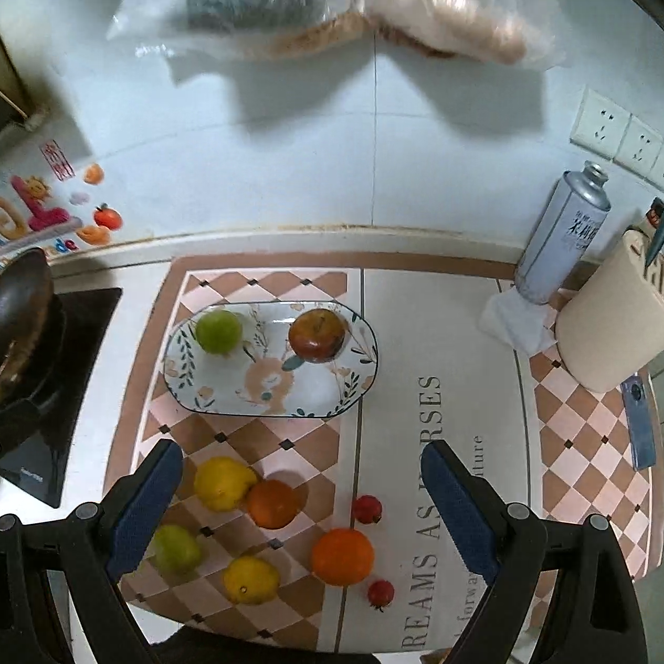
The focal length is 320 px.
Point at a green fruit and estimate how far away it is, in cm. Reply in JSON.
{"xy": [219, 327], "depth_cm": 39.4}
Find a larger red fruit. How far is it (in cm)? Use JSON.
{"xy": [365, 507], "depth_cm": 30.7}
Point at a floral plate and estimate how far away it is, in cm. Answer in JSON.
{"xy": [260, 379], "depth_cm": 40.5}
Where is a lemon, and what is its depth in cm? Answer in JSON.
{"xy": [251, 581], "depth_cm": 25.7}
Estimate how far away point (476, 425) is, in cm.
35.0
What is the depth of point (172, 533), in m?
0.297
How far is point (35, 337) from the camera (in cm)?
35.1
